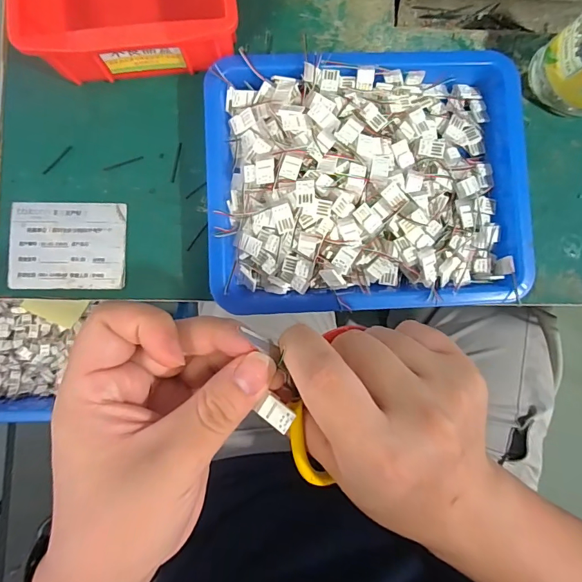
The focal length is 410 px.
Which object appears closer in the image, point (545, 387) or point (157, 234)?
point (157, 234)

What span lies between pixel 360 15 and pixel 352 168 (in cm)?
12.8

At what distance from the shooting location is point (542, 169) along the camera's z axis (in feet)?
0.983

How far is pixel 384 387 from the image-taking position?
183 mm

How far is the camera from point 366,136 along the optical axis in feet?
0.861

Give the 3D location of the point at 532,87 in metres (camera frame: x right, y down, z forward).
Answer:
(0.180, -0.154, 0.293)

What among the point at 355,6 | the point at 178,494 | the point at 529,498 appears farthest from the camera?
the point at 355,6

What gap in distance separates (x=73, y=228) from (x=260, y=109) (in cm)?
15.5

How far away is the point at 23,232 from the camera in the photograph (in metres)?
0.283

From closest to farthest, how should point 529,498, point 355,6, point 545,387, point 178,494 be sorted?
point 178,494
point 529,498
point 355,6
point 545,387

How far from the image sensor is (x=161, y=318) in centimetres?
18.4

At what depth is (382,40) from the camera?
28.7 centimetres

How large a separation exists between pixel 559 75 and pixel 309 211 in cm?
19.6

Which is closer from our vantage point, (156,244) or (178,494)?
(178,494)

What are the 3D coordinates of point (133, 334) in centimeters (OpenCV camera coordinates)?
(-6.9, 1.7, 18.1)

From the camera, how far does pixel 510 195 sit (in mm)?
284

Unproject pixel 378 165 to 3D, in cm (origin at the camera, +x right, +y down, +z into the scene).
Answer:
(5.7, -8.4, 26.3)

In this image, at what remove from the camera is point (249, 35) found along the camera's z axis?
11.15 inches

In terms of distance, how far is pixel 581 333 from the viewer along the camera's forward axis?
1166mm

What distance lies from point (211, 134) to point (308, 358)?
0.173m

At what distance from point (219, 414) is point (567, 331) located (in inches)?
51.66

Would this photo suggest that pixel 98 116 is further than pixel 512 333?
No

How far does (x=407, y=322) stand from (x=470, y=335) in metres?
0.329
